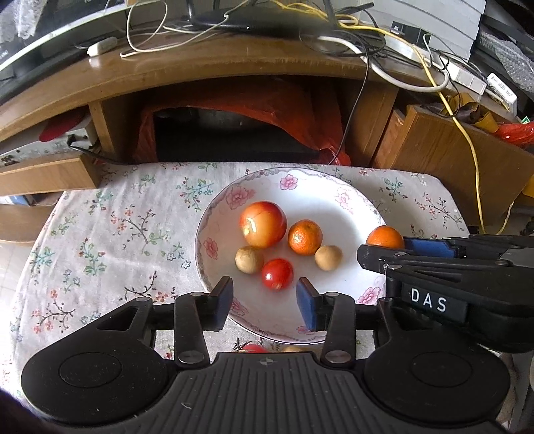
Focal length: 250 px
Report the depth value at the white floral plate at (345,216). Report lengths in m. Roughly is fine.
0.26 meters
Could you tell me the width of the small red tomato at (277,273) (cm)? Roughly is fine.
3 centimeters
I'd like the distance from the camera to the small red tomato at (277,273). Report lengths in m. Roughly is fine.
0.20 meters
